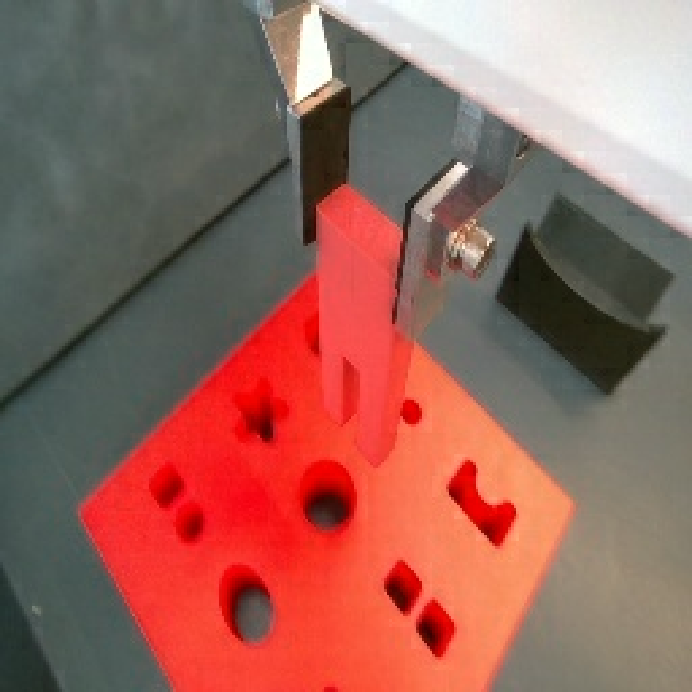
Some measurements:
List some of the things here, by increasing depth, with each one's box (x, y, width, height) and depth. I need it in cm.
red board with holes: [81, 278, 492, 414]; 26.2 cm
black curved block: [497, 197, 176, 195]; 41.2 cm

